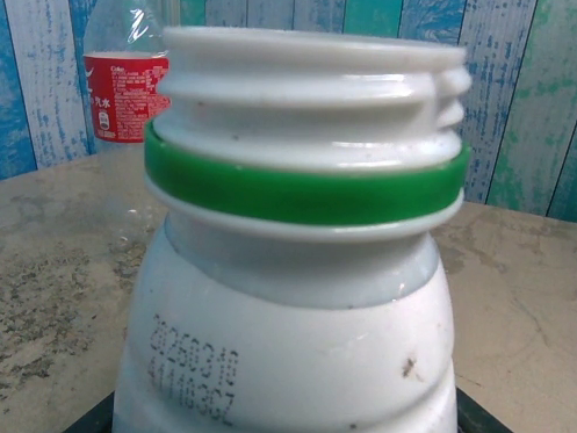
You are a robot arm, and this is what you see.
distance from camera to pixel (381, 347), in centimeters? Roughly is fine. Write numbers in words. Six centimetres
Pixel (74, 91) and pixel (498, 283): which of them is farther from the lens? Pixel (74, 91)
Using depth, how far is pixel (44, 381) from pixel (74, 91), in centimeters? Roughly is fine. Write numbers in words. Fifty-two centimetres
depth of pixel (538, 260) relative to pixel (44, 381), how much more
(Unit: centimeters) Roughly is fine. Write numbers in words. Twenty centimetres
